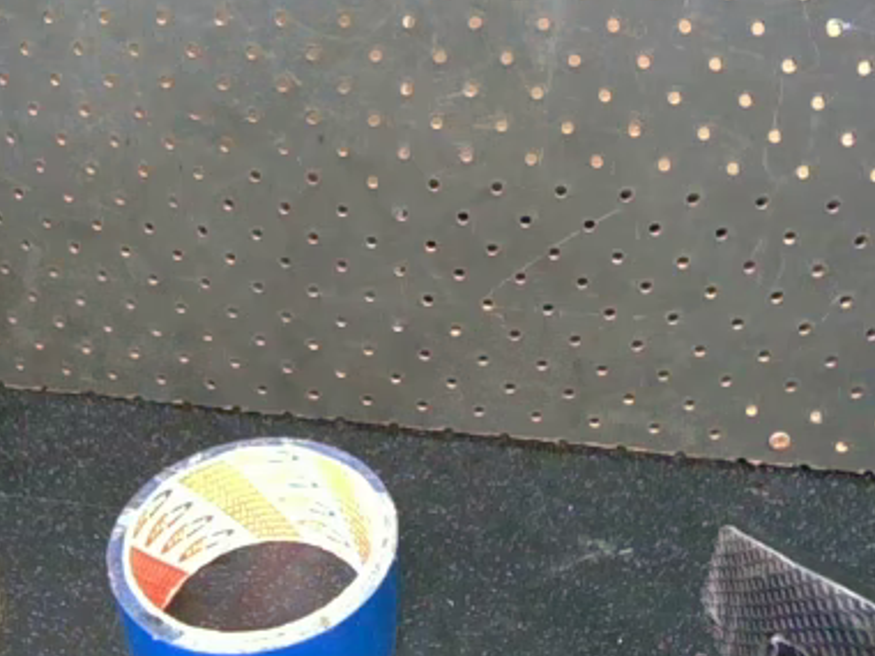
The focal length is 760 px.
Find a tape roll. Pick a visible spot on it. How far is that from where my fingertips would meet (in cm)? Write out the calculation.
Where the fingertips would meet: at (357, 542), depth ≈ 9.9 cm
Tape roll: at (259, 491), depth ≈ 28.1 cm
Forward = object depth − fingertip depth = 28.1 − 9.9 = 18.2 cm
Right of the fingertips ≈ -3.6 cm
Down from the fingertips ≈ 3.7 cm
Straight-line distance = √(forward² + right² + down²) = √(18.2² + (-3.6)² + 3.7²) = 18.9 cm
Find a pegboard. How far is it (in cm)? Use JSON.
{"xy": [606, 173], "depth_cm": 29.5}
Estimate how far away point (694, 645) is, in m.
0.256
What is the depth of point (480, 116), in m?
0.297
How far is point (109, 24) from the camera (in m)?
0.313
